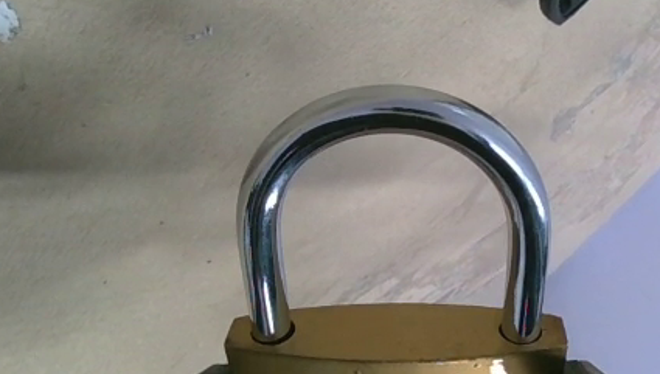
Check whether the distance from the camera to the surface at (75,253) is below 8 centimetres.
no

Is it the case that the surface at (66,146) lies farther from the camera than the surface at (146,261)?
no

Depth to the surface at (107,41), please. Answer in a sentence.
The depth is 13.2 centimetres.

Report the point-to-point distance between the surface at (66,146) and the surface at (258,76). Tell me briefly.
Around 4.5 centimetres.

